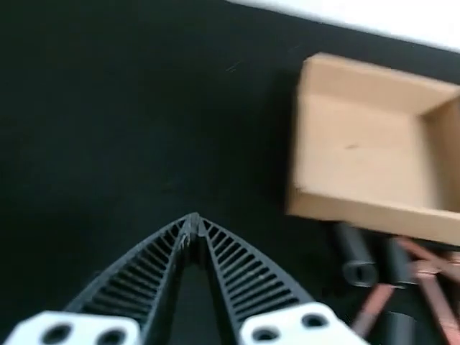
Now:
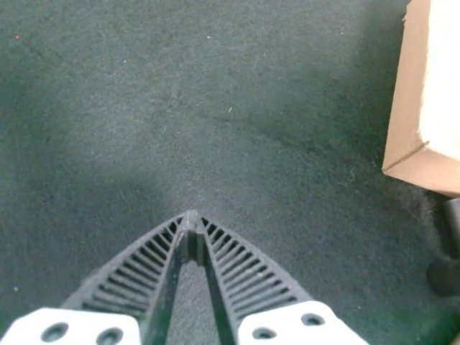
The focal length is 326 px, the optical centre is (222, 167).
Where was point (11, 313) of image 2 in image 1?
out of view
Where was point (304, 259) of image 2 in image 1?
hidden
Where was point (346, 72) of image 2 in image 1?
[252, 139]
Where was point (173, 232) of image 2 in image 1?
on the gripper
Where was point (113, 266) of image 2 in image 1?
on the gripper
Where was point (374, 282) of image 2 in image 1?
hidden
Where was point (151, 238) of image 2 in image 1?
on the gripper
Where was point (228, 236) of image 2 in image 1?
on the gripper
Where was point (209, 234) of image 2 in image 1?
on the gripper
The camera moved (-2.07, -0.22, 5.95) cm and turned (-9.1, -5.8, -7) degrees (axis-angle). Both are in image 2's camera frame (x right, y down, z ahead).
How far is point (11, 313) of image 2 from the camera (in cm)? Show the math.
In image 1: out of view, so can't triangulate
Depth ≈ 14.6 cm
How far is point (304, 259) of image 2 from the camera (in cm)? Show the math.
In image 1: hidden, so can't triangulate
Depth ≈ 16.7 cm
